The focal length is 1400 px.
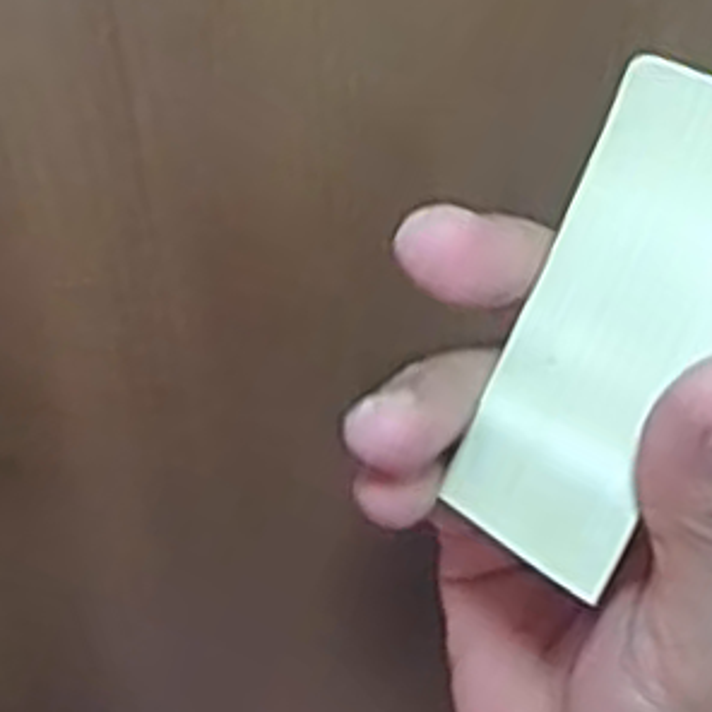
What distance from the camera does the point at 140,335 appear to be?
27.1 centimetres

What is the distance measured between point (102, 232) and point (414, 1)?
7.0 centimetres

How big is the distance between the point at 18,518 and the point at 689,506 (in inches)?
5.39

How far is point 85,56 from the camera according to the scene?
0.774 feet

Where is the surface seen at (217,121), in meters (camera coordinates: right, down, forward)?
(-0.024, -0.041, 0.253)

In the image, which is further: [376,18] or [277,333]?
[277,333]

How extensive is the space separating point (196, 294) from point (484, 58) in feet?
0.233

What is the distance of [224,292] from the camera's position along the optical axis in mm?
273

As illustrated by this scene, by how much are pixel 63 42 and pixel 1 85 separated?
0.040 ft

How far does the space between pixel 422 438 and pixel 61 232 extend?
2.90 inches

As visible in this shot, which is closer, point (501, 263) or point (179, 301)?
point (501, 263)

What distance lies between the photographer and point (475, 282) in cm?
24.2

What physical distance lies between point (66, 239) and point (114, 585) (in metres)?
0.091

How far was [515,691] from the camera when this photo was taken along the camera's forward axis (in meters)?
0.292

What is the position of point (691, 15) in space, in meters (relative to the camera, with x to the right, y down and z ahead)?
(0.068, -0.069, 0.292)

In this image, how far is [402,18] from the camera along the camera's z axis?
25.9 centimetres

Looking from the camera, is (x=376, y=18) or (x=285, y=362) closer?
(x=376, y=18)

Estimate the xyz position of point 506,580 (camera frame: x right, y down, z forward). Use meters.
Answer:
(0.032, 0.048, 0.296)

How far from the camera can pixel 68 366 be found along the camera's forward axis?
26.7cm

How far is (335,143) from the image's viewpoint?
266 millimetres

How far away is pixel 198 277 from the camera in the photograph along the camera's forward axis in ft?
0.882
